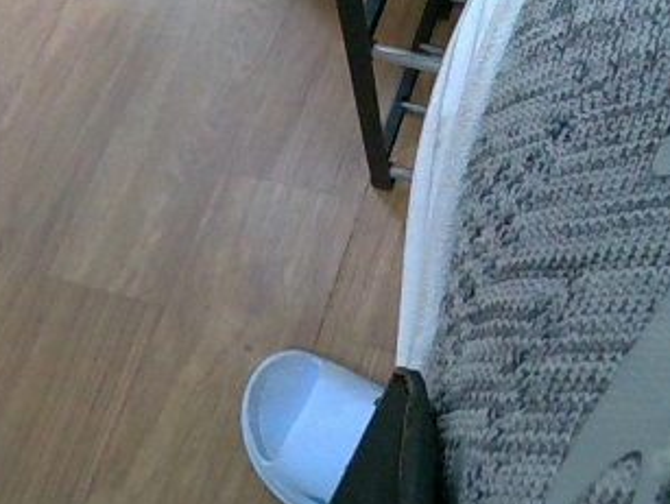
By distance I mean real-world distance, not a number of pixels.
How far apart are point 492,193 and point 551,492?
0.036 meters

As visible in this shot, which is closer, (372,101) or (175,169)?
(372,101)

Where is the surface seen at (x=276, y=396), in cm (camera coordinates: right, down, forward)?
(-4.1, 10.0, 61.6)

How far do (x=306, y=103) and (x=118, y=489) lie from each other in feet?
1.100

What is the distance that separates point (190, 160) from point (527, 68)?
0.638m

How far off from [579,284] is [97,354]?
623mm

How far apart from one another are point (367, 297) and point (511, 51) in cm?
54.9

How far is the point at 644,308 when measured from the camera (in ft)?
0.239

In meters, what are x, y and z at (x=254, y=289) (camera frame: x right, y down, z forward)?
(-0.061, 0.028, 0.667)

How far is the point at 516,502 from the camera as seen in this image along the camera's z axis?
7.3 cm

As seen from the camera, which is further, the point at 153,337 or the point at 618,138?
the point at 153,337

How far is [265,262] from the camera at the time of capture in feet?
2.212

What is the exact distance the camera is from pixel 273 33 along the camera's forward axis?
0.762 m

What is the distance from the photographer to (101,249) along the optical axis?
69.8 centimetres

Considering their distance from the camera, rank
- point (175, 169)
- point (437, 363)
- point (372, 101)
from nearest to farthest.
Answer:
point (437, 363) → point (372, 101) → point (175, 169)

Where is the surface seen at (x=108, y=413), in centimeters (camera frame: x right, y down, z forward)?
(-16.6, 11.7, 64.5)

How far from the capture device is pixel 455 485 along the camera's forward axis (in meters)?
0.081

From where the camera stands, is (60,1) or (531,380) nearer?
(531,380)

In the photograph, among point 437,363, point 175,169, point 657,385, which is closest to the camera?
point 657,385

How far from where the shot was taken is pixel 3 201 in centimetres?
72.9

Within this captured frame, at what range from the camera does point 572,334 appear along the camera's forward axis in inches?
3.02

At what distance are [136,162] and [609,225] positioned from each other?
0.678 m

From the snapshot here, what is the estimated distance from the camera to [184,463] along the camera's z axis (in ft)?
2.046
